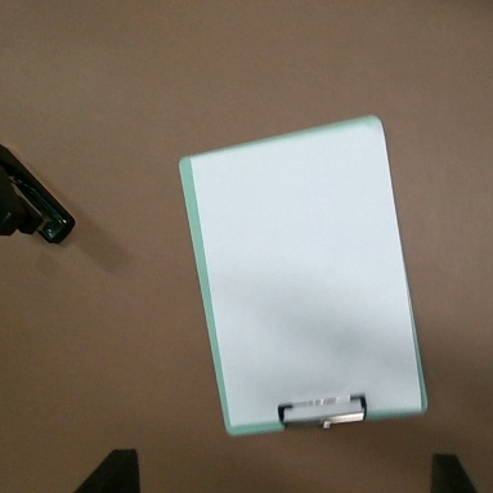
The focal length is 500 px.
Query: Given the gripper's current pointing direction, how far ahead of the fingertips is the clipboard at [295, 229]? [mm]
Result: 375 mm
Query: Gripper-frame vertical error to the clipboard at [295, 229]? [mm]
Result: 74 mm up
